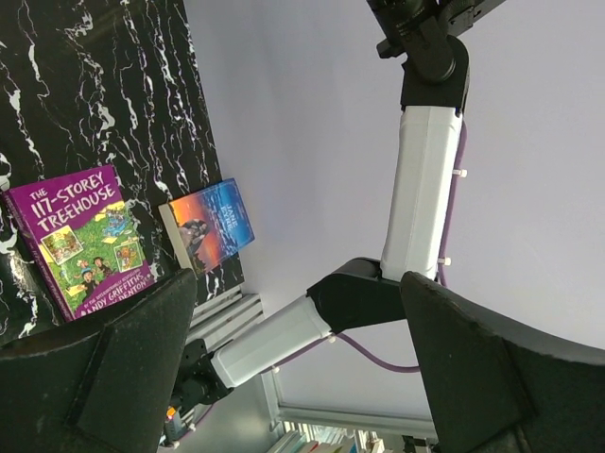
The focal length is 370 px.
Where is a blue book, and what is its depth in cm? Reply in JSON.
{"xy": [210, 220], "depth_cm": 71.5}
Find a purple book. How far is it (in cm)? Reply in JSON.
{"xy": [80, 237], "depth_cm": 48.2}
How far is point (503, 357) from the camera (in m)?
0.075
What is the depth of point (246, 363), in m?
0.484
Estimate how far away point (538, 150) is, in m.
0.592
